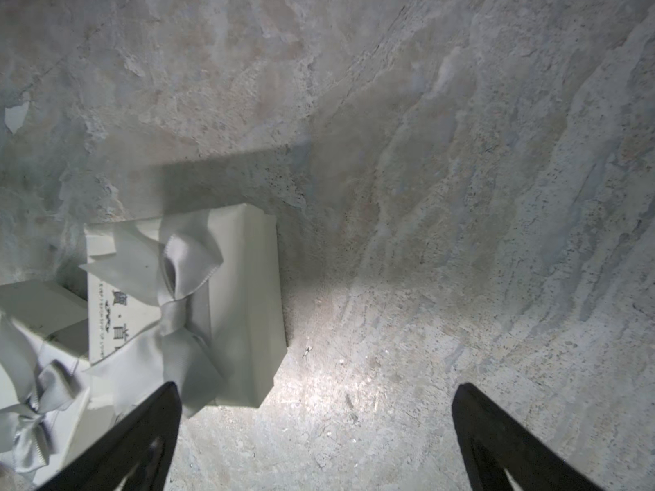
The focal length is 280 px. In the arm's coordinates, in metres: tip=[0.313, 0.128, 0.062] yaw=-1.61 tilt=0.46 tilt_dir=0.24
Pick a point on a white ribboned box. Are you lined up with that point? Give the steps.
White ribboned box: at (247, 346)
Spot straight below the gripper: (328, 337)
Offset right in the image ≈ -0.028 m
Offset up in the image ≈ 0.011 m (measured in the arm's xy plane; from this camera angle, the point appears below the landing spot)
Image right, in the arm's axes = (cos(yaw), sin(yaw)) = (cos(-1.61), sin(-1.61)) = (-0.039, -0.999)
Image up, in the arm's axes = (-sin(yaw), cos(yaw)) = (0.999, -0.039)
Move = offset right × image right + offset up × image up = -0.028 × (-0.039, -0.999) + 0.011 × (0.999, -0.039) = (0.012, 0.028) m
New position = tip + move = (0.313, 0.128) + (0.012, 0.028) = (0.325, 0.156) m
Length of the move = √(0.012² + 0.028²) = 0.030 m
Lined up (within 0.02 m)? 0.030 ≥ 0.02, so no
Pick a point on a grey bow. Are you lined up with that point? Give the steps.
Grey bow: at (10, 428)
Spot straight below the gripper: (328, 337)
Offset right in the image ≈ -0.155 m
Offset up in the image ≈ -0.037 m
Image right, in the arm's axes = (cos(yaw), sin(yaw)) = (cos(-1.61), sin(-1.61)) = (-0.039, -0.999)
Image up, in the arm's axes = (-sin(yaw), cos(yaw)) = (0.999, -0.039)
Move = offset right × image right + offset up × image up = -0.155 × (-0.039, -0.999) + (-0.037) × (0.999, -0.039) = (-0.031, 0.156) m
New position = tip + move = (0.313, 0.128) + (-0.031, 0.156) = (0.282, 0.284) m
Length of the move = √((-0.031)² + 0.156²) = 0.159 m
Lined up (within 0.02 m)? 0.159 ≥ 0.02, so no
